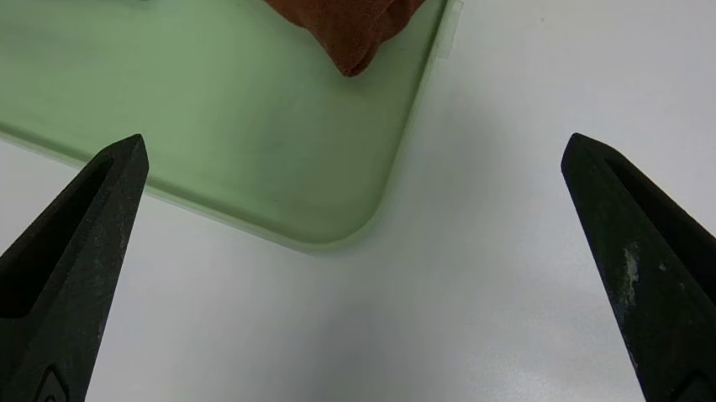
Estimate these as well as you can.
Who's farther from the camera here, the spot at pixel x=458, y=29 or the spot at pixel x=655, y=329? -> the spot at pixel x=458, y=29
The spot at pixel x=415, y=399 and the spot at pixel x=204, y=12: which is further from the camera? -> the spot at pixel x=204, y=12
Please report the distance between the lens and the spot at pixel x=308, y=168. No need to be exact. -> 27 cm
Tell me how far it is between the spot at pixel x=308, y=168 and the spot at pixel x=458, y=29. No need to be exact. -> 10 cm
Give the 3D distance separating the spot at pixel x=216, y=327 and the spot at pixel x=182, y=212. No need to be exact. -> 6 cm
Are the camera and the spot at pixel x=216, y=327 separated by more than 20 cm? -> yes
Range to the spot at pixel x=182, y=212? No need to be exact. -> 28 cm
